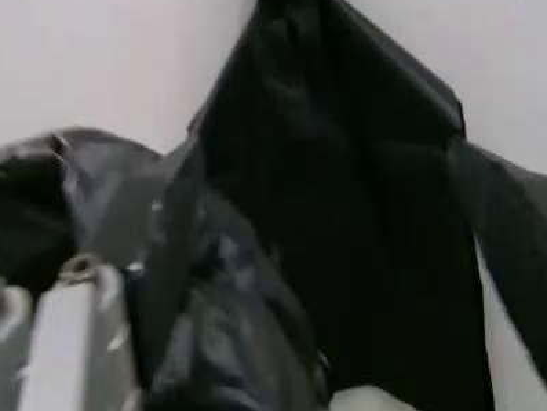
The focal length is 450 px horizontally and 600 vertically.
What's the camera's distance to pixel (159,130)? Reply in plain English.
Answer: The distance from the camera to pixel (159,130) is 50.7 centimetres.
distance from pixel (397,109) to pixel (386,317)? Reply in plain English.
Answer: The actual distance between pixel (397,109) and pixel (386,317) is close to 16.9 centimetres.
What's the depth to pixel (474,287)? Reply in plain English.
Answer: From the viewpoint of this photo, pixel (474,287) is 39.6 centimetres away.
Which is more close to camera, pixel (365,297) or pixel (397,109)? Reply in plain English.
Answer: Out of pixel (365,297) and pixel (397,109), closest to the camera is pixel (397,109).
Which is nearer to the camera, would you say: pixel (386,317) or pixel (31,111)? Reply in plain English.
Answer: In the comparison between pixel (386,317) and pixel (31,111), the closer to the camera is pixel (386,317).
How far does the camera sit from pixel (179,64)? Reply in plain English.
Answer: From where the picture was taken, pixel (179,64) is about 47.8 centimetres away.
